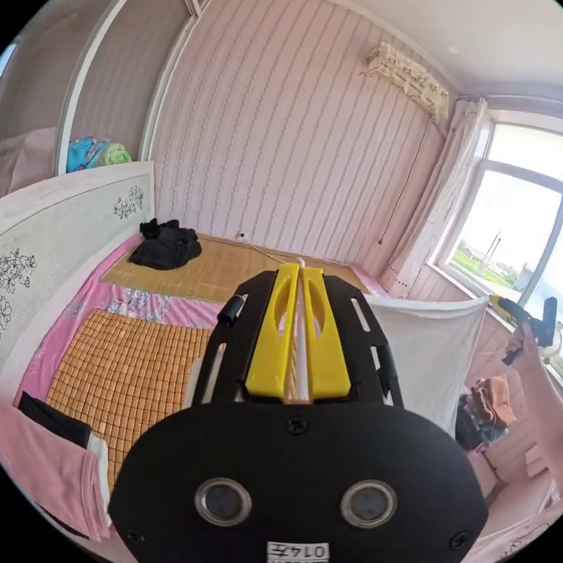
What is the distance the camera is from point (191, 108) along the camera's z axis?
3.650 ft

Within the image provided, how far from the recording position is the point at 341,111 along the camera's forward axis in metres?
1.280

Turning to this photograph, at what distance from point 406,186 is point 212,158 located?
192.6cm

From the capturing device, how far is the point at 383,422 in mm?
46

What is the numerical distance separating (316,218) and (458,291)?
160.6cm

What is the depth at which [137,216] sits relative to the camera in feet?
4.111

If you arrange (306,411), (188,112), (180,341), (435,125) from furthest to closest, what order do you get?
1. (435,125)
2. (188,112)
3. (180,341)
4. (306,411)

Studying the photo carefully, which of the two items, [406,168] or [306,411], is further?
[406,168]

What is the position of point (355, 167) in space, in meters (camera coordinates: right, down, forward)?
(0.661, -1.030, 1.595)

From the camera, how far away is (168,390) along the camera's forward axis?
1.845 feet

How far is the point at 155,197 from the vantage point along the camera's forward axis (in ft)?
4.725

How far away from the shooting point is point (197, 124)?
1196 millimetres

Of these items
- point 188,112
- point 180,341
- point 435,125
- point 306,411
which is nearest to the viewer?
point 306,411

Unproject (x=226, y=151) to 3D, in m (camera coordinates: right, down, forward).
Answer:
(-0.448, -0.986, 1.359)

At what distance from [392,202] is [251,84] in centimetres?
175.1

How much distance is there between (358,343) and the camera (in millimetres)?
74

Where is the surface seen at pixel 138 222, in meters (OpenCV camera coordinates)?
(-1.071, -0.406, 1.287)

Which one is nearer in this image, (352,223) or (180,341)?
(180,341)

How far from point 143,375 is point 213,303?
0.510 m

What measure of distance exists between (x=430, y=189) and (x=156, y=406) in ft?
8.925

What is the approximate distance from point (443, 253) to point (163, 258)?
272.8 cm

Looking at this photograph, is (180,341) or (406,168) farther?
(406,168)

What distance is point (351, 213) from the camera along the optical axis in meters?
1.856
